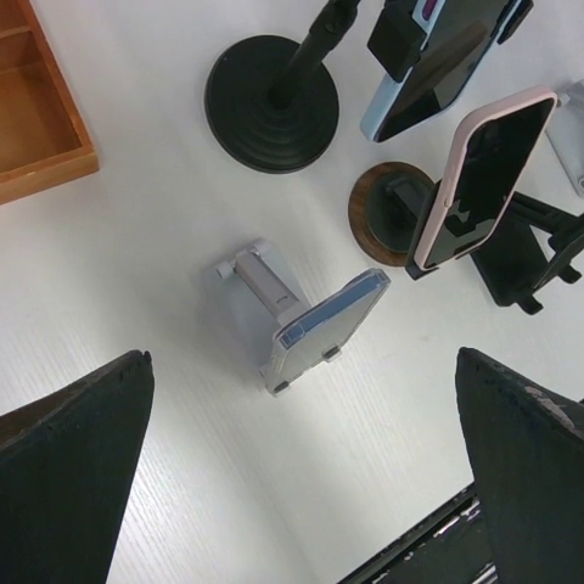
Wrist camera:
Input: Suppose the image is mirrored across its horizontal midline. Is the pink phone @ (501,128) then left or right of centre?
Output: Right.
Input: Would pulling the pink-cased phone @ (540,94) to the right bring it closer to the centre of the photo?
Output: No.
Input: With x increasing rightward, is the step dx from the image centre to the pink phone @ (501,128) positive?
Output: Yes.
